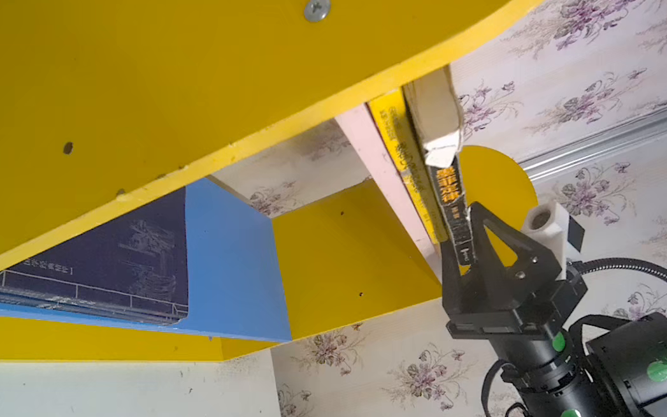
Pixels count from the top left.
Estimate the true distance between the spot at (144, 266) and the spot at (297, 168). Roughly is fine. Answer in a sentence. The distance of the spot at (144, 266) from the spot at (297, 168) is about 0.41 meters.
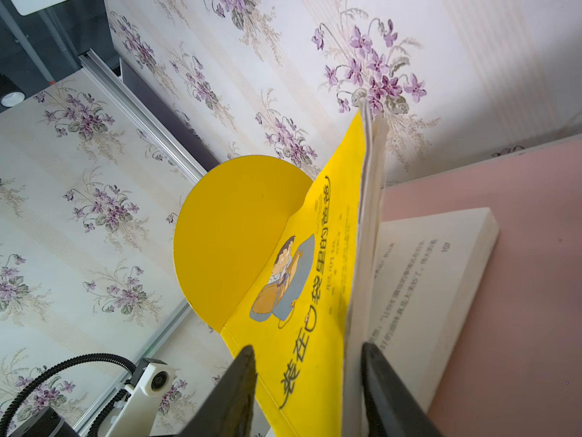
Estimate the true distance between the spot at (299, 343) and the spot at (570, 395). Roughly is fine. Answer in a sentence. The distance of the spot at (299, 343) from the spot at (570, 395) is about 0.10 meters.
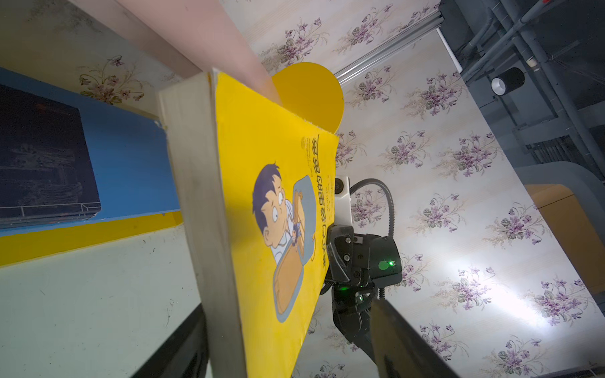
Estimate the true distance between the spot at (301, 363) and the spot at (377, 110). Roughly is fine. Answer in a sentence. The distance of the spot at (301, 363) from the spot at (377, 110) is about 0.89 meters.
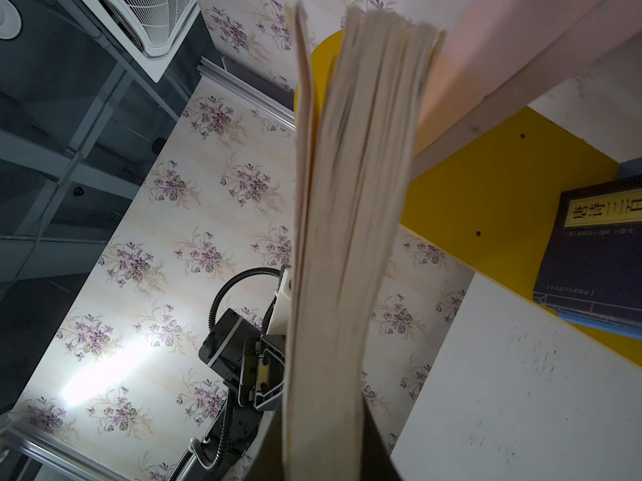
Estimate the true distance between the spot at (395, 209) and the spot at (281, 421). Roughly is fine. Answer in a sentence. The distance of the spot at (395, 209) from the spot at (281, 421) is about 0.06 meters.
